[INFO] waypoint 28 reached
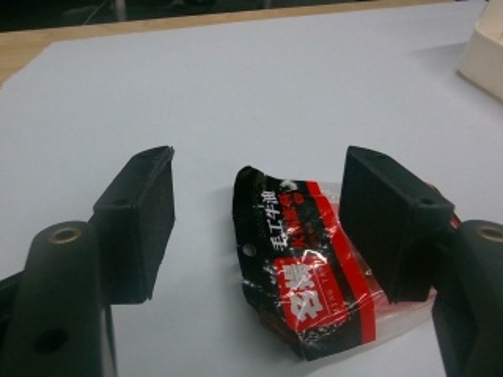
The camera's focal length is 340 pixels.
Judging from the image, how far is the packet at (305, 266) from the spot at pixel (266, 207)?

0.045 meters

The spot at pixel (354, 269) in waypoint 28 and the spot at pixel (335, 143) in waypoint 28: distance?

0.132 meters

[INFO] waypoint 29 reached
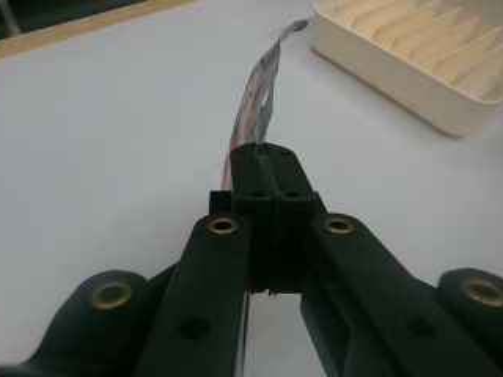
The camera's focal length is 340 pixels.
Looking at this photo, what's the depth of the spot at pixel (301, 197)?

0.089 meters

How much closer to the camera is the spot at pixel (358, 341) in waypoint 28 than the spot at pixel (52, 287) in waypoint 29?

0.049 meters

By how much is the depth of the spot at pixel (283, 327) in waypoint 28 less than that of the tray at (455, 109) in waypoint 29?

0.159 meters

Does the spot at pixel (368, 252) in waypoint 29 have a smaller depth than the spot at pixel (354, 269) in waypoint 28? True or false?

true

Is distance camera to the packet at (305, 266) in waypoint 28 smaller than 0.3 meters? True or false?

true

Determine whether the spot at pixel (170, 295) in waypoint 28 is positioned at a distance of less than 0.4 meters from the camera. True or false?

true

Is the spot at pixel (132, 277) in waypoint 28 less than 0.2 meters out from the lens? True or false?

true

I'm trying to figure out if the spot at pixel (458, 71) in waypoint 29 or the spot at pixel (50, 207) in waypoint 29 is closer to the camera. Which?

the spot at pixel (50, 207) in waypoint 29

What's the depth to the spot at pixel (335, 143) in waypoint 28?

0.291 meters

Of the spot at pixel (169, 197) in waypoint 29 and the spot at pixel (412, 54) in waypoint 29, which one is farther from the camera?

the spot at pixel (412, 54) in waypoint 29

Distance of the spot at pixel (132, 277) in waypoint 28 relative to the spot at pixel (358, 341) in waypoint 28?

0.133 meters

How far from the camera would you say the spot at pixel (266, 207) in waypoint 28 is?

0.214 meters

